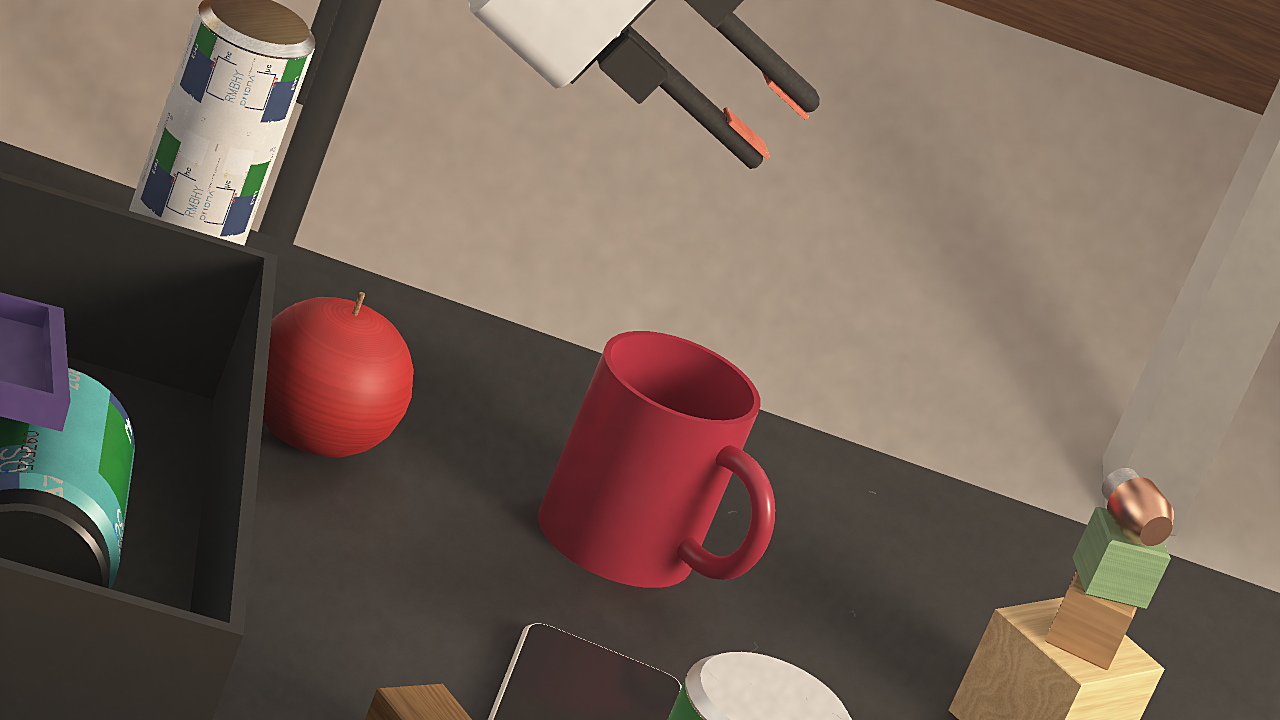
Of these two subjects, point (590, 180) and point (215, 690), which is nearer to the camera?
point (215, 690)

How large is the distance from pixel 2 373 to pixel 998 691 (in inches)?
18.11

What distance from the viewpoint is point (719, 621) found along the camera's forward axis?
1.933 metres

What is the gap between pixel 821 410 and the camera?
3614 mm

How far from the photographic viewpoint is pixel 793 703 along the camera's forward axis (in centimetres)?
164.9

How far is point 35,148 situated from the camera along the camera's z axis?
3.528 m

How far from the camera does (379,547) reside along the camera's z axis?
188.7 cm

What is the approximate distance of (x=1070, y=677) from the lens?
1.885 m

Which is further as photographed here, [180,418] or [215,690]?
[180,418]

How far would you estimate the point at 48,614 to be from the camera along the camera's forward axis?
164.2 cm

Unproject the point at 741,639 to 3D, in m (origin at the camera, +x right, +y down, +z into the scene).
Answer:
(0.043, 0.119, 1.927)

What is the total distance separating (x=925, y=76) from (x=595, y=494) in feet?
7.896

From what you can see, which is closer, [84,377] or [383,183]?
[84,377]

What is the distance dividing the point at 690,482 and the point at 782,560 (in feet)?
0.338

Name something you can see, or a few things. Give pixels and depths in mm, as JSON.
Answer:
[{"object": "can", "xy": [225, 117], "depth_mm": 1958}, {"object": "plug", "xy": [1138, 507], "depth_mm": 1866}]

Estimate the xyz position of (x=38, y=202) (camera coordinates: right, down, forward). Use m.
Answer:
(-0.250, -0.066, 1.891)

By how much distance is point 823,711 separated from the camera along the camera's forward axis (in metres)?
1.652

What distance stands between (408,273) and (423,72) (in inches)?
14.84
